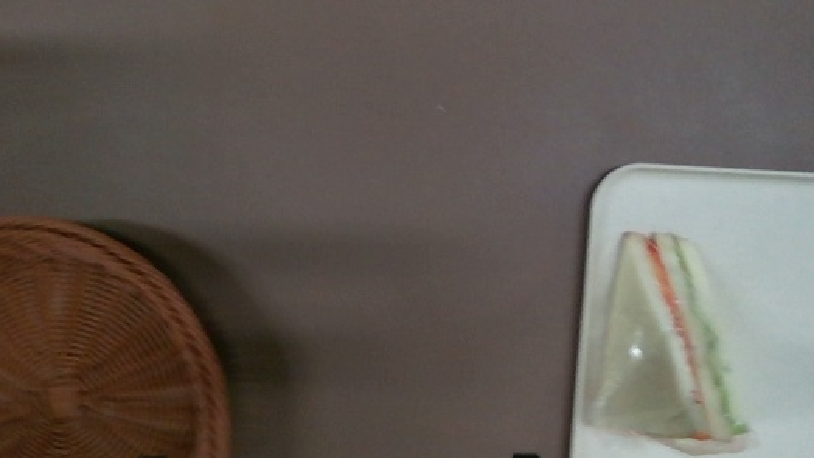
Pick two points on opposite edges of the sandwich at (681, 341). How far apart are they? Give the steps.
Actual size ~ 14.2 cm
Edge pixels: (668, 440), (694, 248)
Apparent size = sqrt((694 - 668)**2 + (440 - 248)**2) = 194 px
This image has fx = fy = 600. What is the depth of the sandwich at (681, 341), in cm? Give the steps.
Distance from the camera = focal length * actual size / apparent size = 600 * 14.2 / 194 = 43.9 cm
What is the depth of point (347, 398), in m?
0.459
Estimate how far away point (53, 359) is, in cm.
46.4
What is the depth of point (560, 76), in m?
0.438
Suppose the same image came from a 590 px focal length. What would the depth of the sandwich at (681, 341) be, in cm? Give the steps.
Distance from the camera = focal length * actual size / apparent size = 590 * 14.2 / 194 = 43.2 cm
